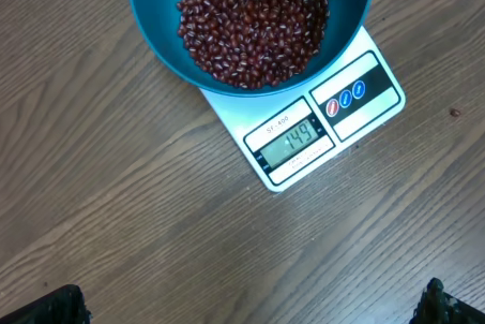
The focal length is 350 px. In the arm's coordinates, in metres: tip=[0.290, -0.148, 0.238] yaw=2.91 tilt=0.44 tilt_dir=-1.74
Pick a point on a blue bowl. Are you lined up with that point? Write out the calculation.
Blue bowl: pixel (160, 25)
Going straight down, the gripper lands at: (263, 213)
Error right in the image ≈ -0.081 m
Error up in the image ≈ 0.152 m
Image right, in the arm's axes = (cos(yaw), sin(yaw)) = (cos(2.91), sin(2.91)) = (-0.973, 0.230)
Image up, in the arm's axes = (-sin(yaw), cos(yaw)) = (-0.230, -0.973)
Move = error right × image right + error up × image up = -0.081 × (-0.973, 0.230) + 0.152 × (-0.230, -0.973) = (0.044, -0.167) m
New position = tip + move = (0.290, -0.148) + (0.044, -0.167) = (0.334, -0.315) m
Length of the move = √(0.044² + (-0.167)²) = 0.173 m
Lined up (within 0.02 m)? 0.173 ≥ 0.02, so no
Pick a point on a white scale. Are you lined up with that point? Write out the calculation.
White scale: pixel (292, 128)
Going straight down, the gripper lands at: (263, 213)
Error right in the image ≈ 0.026 m
Error up in the image ≈ 0.080 m
Image right, in the arm's axes = (cos(yaw), sin(yaw)) = (cos(2.91), sin(2.91)) = (-0.973, 0.230)
Image up, in the arm's axes = (-sin(yaw), cos(yaw)) = (-0.230, -0.973)
Move = error right × image right + error up × image up = 0.026 × (-0.973, 0.230) + 0.080 × (-0.230, -0.973) = (-0.044, -0.072) m
New position = tip + move = (0.290, -0.148) + (-0.044, -0.072) = (0.246, -0.220) m
Length of the move = √((-0.044)² + (-0.072)²) = 0.084 m
Lined up (within 0.02 m)? 0.084 ≥ 0.02, so no
